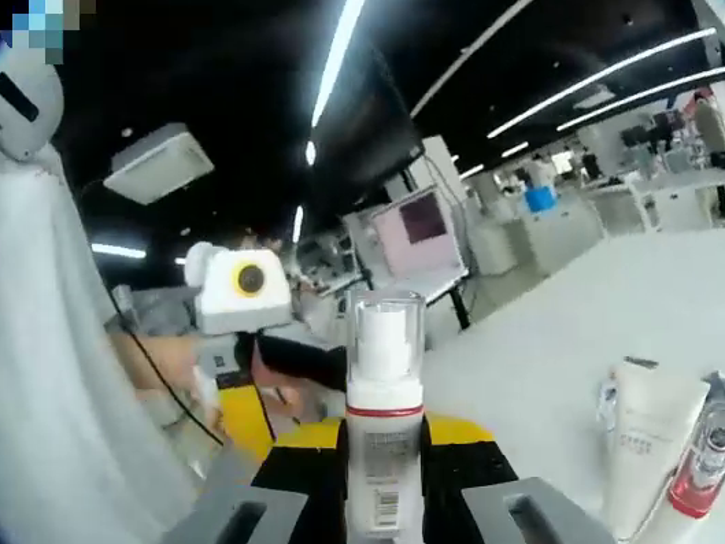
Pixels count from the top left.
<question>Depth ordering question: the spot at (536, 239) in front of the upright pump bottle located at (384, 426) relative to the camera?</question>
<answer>no</answer>
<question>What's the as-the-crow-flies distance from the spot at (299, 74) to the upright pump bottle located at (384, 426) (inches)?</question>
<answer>113.8 in</answer>
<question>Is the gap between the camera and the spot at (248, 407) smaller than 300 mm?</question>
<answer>yes</answer>
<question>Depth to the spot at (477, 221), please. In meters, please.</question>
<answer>4.104 m</answer>
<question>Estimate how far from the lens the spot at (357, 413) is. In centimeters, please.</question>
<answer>9.3 cm</answer>
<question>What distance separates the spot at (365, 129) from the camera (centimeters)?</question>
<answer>69.3 cm</answer>
